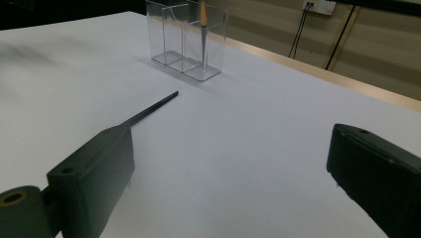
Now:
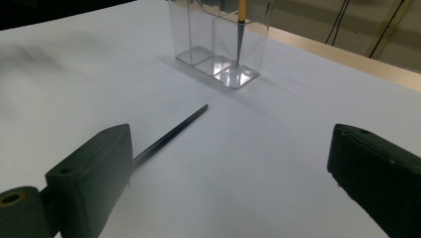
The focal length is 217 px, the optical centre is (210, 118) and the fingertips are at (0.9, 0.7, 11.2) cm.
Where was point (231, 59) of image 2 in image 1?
[198, 60]
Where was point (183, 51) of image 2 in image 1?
[158, 54]
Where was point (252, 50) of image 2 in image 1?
[214, 53]
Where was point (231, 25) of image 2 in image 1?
[197, 34]
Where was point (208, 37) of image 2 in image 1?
[178, 44]
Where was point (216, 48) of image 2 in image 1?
[186, 52]
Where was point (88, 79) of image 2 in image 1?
[77, 73]
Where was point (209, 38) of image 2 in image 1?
[179, 44]
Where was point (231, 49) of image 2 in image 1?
[198, 52]
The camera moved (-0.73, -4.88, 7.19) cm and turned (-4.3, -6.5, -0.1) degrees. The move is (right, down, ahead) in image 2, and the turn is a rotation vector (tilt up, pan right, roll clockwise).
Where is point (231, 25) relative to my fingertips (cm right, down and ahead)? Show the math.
Match in image 1: (197, 34)
Lens distortion: small, but the point shifts too little to triangulate reliably
Depth by eye: about 22.9 cm
Right of the camera = (x - centre x) * depth / focal length = (231 - 210) * 22.9 / 217 = 2.2 cm
Down from the camera = (y - centre y) * depth / focal length = (25 - 118) * 22.9 / 217 = -9.8 cm
From the fingertips = (right, down, depth) - fingertips = (2.2, -9.8, 22.9) - (0.9, 0.7, 11.2) = (1.3, -10.5, 11.7) cm
Would the fingertips close on that exact spot? no
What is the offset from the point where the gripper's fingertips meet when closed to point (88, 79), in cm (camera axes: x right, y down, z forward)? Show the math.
Match in image 1: (77, 73)
Lens distortion: small, but the point shifts too little to triangulate reliably
Depth by eye: about 29.4 cm
Right of the camera = (x - centre x) * depth / focal length = (88 - 210) * 29.4 / 217 = -16.5 cm
Down from the camera = (y - centre y) * depth / focal length = (79 - 118) * 29.4 / 217 = -5.3 cm
From the fingertips = (right, down, depth) - fingertips = (-16.5, -5.3, 29.4) - (0.9, 0.7, 11.2) = (-17.4, -6.0, 18.2) cm
Would the fingertips close on that exact spot? no
